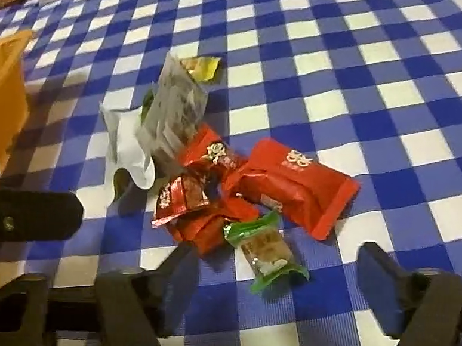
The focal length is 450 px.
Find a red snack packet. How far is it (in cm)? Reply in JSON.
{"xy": [283, 179], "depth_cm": 23.9}
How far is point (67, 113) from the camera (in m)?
0.36
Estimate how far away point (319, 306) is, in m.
0.21
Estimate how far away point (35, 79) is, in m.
0.41
